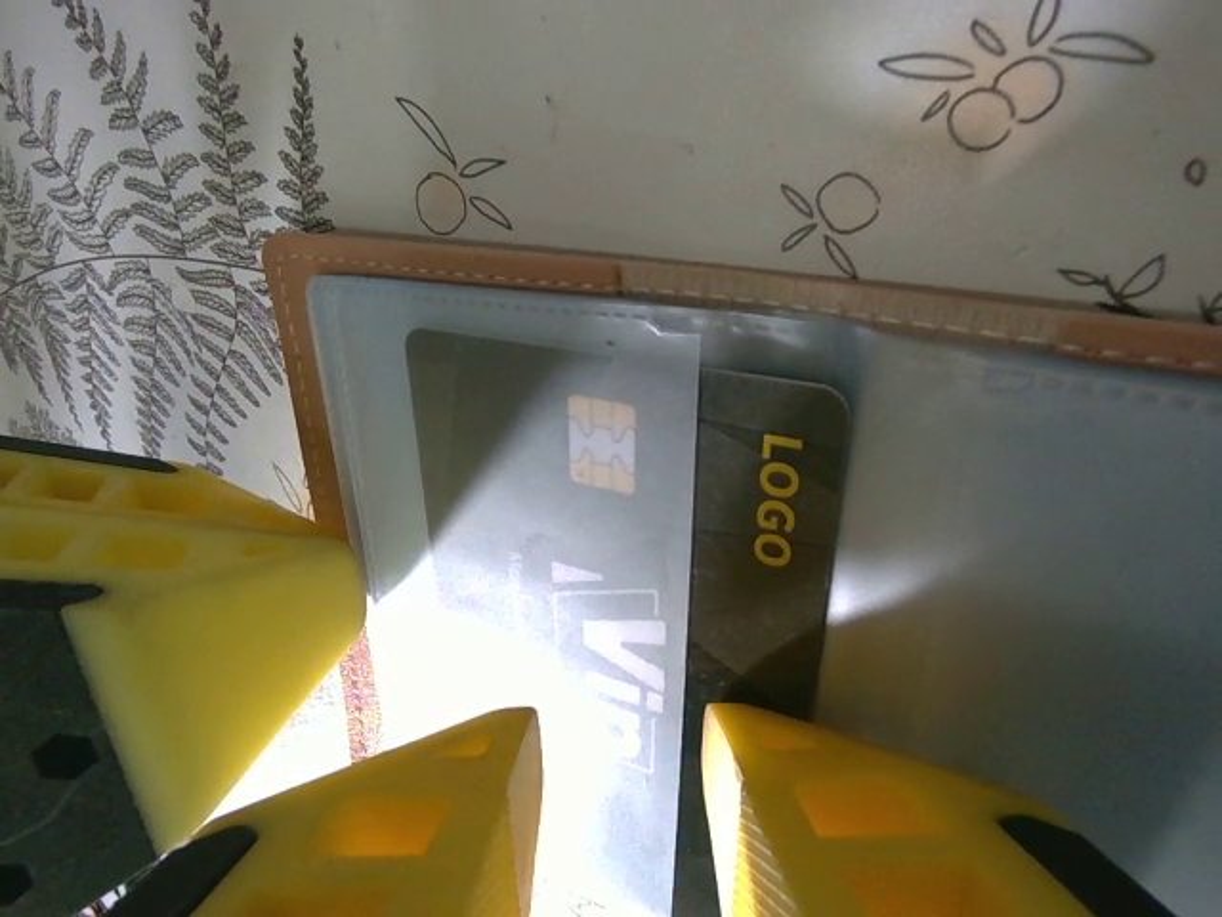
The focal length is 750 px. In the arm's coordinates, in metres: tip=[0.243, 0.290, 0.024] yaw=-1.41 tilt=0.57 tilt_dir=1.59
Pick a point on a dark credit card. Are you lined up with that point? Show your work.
Dark credit card: at (774, 434)
Going straight down, the gripper lands at: (652, 711)
Offset right in the picture ≈ 0.014 m
Offset up in the picture ≈ 0.041 m
Picture right, in the arm's axes = (cos(yaw), sin(yaw)) = (cos(-1.41), sin(-1.41)) = (0.160, -0.987)
Picture up, in the arm's axes = (-sin(yaw), cos(yaw)) = (0.987, 0.160)
Move = offset right * picture right + offset up * picture up = 0.014 * (0.160, -0.987) + 0.041 * (0.987, 0.160) = (0.043, -0.007) m
Goal = tip + move = (0.243, 0.290) + (0.043, -0.007) = (0.286, 0.283) m
Length of the move = sqrt(0.043^2 + (-0.007)^2) = 0.044 m
Lined up (within 0.02 m)? 0.044 >= 0.02, so no
